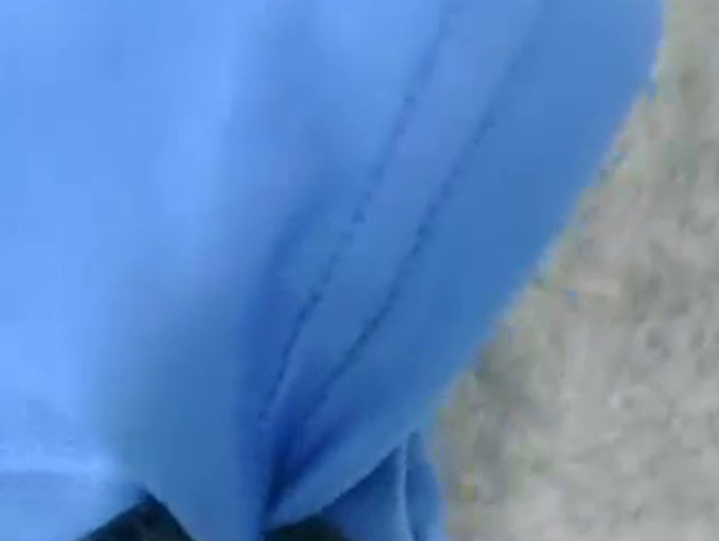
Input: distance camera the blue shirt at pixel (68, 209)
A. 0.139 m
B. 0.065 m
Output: A.
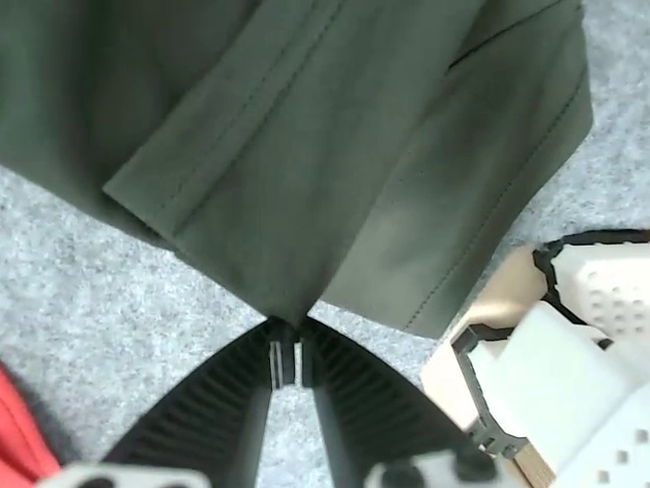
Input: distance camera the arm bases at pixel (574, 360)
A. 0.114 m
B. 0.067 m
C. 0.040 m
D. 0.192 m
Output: D.
